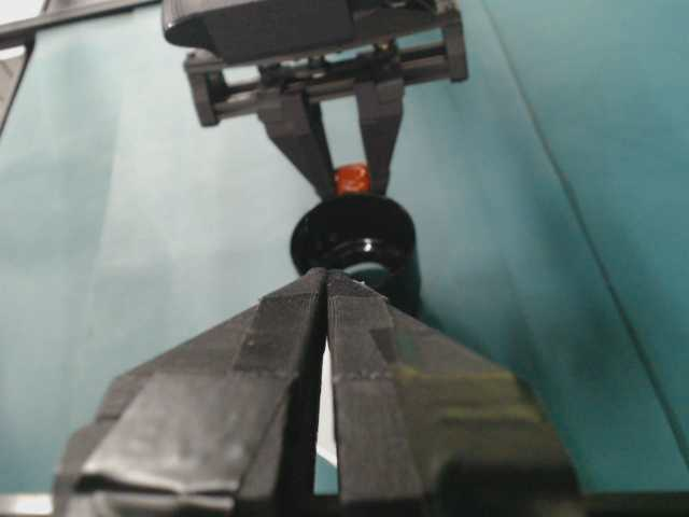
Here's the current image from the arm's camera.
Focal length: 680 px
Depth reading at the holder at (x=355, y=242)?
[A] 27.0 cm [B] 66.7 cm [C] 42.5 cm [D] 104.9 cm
[C]

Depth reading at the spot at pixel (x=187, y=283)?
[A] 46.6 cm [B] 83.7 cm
[A]

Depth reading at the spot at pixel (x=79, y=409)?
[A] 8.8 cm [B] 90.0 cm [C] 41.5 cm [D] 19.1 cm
[C]

